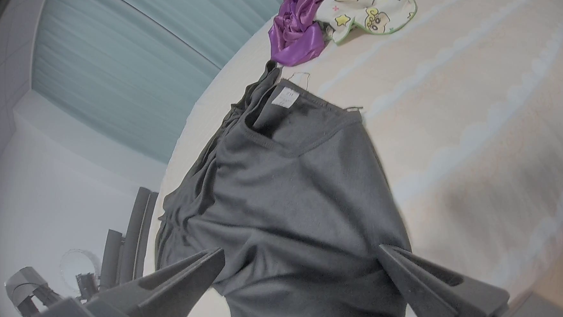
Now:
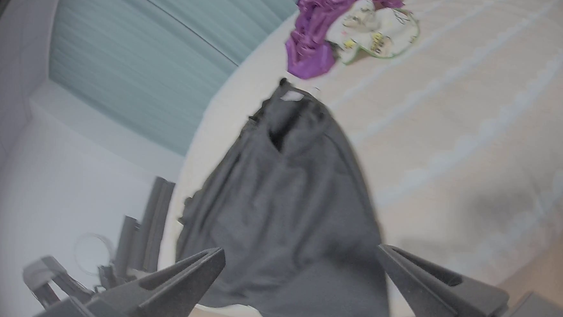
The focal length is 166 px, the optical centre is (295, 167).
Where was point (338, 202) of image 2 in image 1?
[349, 198]
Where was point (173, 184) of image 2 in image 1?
[156, 194]
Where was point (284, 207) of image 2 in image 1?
[273, 211]
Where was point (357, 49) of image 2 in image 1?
[350, 26]
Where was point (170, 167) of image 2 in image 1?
[154, 177]
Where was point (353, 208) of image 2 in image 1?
[371, 205]
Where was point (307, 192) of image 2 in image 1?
[303, 189]
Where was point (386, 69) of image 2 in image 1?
[385, 44]
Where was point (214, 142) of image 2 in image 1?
[196, 145]
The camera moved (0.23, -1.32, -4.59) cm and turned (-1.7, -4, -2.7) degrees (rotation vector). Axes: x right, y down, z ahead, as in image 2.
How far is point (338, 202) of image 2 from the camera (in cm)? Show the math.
Match in image 1: (349, 198)
Lens distortion: small
With the camera's turn undone = (349, 198) rotated by (1.7, 4, 2.7) degrees = (360, 196)
Parallax in x = 360 − 338 = 22 px
Pixels from centre = 360 − 295 = 65 px
Depth = (focal length × move right − pixels from centre × move ahead) ÷ parallax = (166 × 0.23 − 65 × (-4.59)) ÷ 22 = (38.18 − (-298.35)) ÷ 22 = 336.53 ÷ 22 = 15.3 cm
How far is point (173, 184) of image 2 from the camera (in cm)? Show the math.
Match in image 1: (156, 194)
Lens distortion: too large to triangulate
Estimated depth ≈ 195.5 cm
